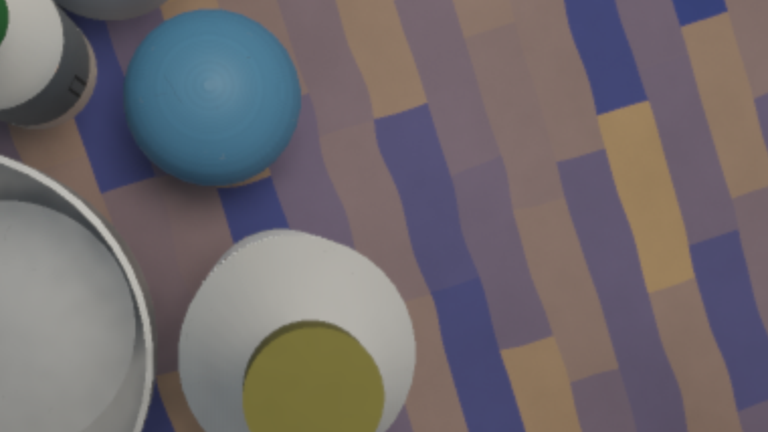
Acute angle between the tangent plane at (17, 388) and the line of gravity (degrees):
90
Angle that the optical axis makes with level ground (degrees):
81
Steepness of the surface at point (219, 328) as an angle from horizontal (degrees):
61
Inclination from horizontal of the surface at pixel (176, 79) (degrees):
21
